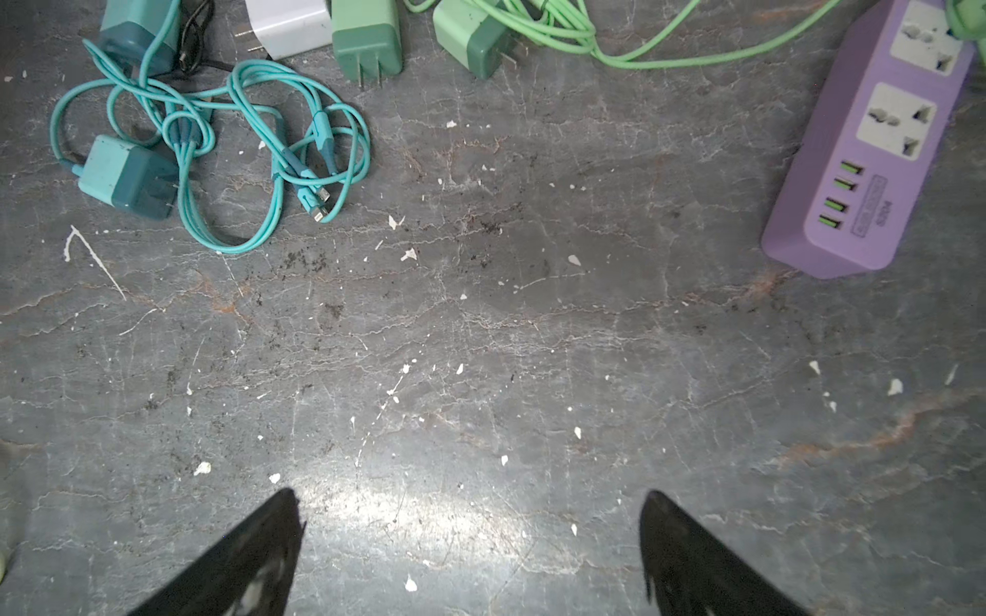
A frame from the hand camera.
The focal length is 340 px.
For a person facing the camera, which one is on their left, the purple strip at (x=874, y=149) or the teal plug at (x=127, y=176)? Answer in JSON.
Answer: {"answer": "the purple strip"}
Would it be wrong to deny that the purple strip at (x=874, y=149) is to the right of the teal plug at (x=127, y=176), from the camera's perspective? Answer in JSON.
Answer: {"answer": "yes"}
